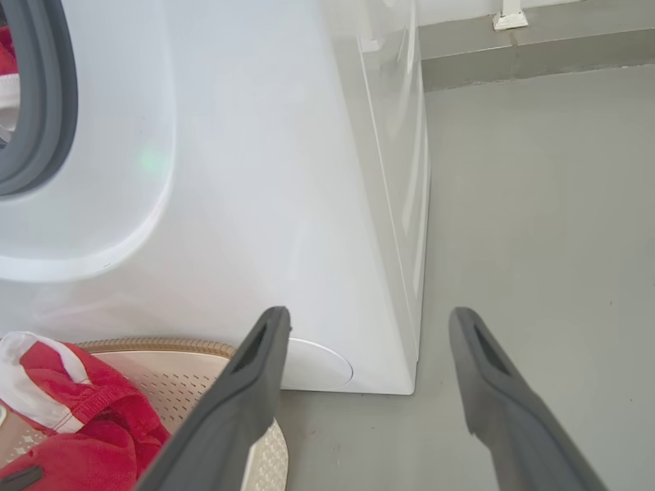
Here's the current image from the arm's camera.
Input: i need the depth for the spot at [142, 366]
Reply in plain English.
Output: From the viewpoint of this photo, the spot at [142, 366] is 16.8 in away.
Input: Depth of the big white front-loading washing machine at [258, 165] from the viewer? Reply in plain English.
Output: The depth of the big white front-loading washing machine at [258, 165] is 9.5 in.
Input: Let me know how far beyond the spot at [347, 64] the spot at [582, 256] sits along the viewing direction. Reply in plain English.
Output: With the spot at [347, 64] set to zero depth, the spot at [582, 256] sits at 12.1 in.
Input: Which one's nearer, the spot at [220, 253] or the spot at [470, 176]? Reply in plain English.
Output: Checking the spot at [220, 253] against the spot at [470, 176], the one with less depth is the spot at [220, 253].
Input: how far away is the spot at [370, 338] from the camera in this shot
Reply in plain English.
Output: The spot at [370, 338] is at a depth of 13.5 in.
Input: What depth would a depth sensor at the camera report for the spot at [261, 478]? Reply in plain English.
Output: From the look of it, the spot at [261, 478] is 12.5 in from the camera.
